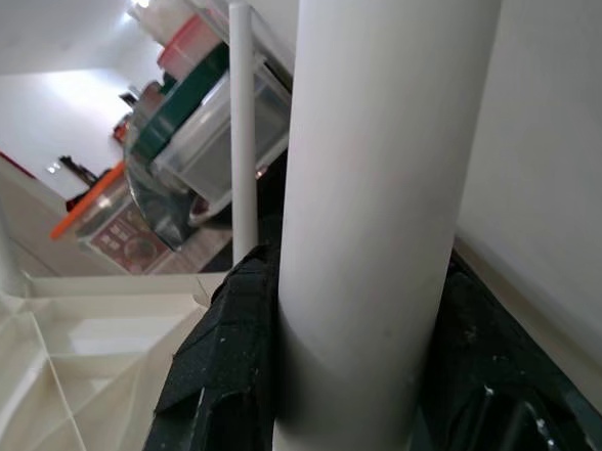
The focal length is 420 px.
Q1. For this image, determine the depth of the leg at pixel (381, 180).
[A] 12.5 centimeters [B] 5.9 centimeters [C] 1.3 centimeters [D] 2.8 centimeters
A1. B

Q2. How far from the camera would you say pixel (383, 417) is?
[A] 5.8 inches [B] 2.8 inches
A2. B

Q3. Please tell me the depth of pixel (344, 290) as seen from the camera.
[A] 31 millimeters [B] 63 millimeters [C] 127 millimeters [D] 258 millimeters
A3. B

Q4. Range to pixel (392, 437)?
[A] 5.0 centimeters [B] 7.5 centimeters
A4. B

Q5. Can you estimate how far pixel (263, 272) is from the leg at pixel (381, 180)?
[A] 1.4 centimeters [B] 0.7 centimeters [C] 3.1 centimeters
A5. C

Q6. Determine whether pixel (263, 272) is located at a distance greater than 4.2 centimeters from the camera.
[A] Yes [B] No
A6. A

